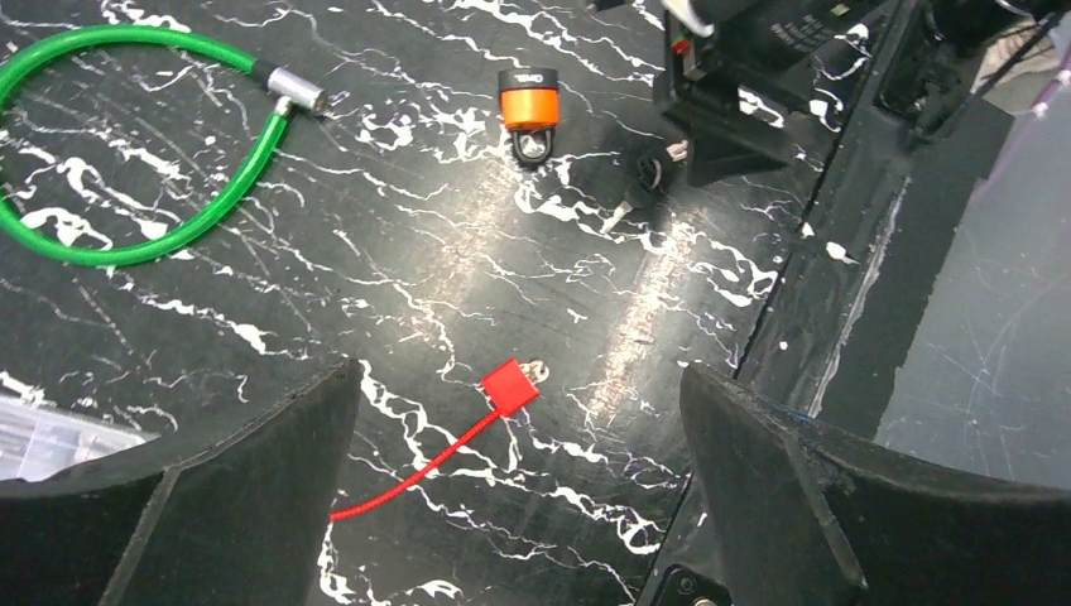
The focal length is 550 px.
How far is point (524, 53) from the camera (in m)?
0.44
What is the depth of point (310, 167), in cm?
42.0
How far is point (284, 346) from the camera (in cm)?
40.6
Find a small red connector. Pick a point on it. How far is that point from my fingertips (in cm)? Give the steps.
Where the fingertips would meet: pixel (516, 373), depth ≈ 14.9 cm
Small red connector: pixel (510, 390), depth ≈ 39.4 cm
Forward = object depth - fingertip depth = 39.4 - 14.9 = 24.5 cm
Right of the fingertips ≈ -0.8 cm
Down from the fingertips ≈ 4.2 cm
Distance = √(forward² + right² + down²) = √(24.5² + (-0.8)² + 4.2²) = 24.9 cm
